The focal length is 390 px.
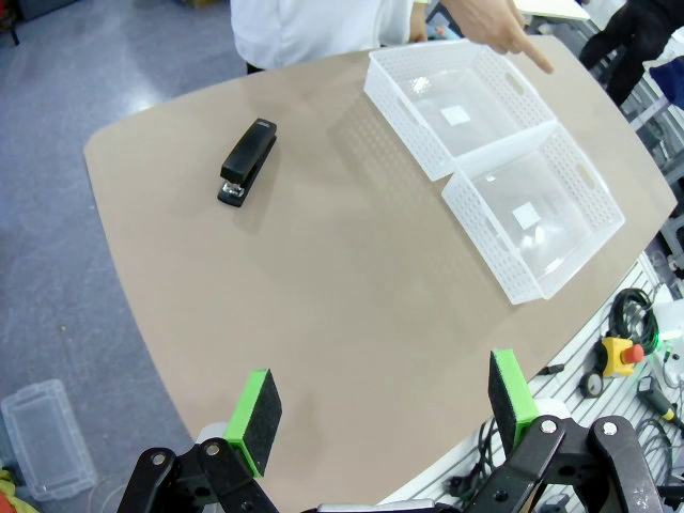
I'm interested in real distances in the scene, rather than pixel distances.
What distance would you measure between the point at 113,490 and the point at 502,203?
1.40 metres

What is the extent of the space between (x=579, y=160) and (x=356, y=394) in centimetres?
54.4

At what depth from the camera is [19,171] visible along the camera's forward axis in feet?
4.14

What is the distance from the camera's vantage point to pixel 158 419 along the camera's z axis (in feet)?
3.67

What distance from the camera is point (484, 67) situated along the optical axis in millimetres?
658

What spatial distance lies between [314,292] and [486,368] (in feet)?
0.81

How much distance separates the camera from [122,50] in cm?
160.5

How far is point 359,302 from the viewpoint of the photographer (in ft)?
1.52

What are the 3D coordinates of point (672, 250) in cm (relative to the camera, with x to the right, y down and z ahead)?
(208.4, -7.5, 181.3)

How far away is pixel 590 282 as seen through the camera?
0.57 meters

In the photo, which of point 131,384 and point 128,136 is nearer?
point 128,136

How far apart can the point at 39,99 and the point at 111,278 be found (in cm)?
113.5

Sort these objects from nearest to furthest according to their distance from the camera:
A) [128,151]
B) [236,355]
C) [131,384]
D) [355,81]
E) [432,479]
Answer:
[236,355] → [128,151] → [432,479] → [355,81] → [131,384]

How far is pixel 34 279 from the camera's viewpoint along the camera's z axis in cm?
114.8

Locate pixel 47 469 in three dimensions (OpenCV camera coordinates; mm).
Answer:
(-1031, 723, 923)

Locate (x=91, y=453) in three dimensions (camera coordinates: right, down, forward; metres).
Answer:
(-0.852, 0.648, 1.003)

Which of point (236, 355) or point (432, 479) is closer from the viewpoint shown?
point (236, 355)

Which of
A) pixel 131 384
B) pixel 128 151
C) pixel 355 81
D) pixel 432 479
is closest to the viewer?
pixel 128 151

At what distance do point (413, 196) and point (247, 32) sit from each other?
42.9 centimetres

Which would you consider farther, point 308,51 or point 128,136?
point 308,51

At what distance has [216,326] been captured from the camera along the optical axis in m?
0.41

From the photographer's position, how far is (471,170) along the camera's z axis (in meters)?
0.53

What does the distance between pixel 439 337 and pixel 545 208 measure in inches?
12.50
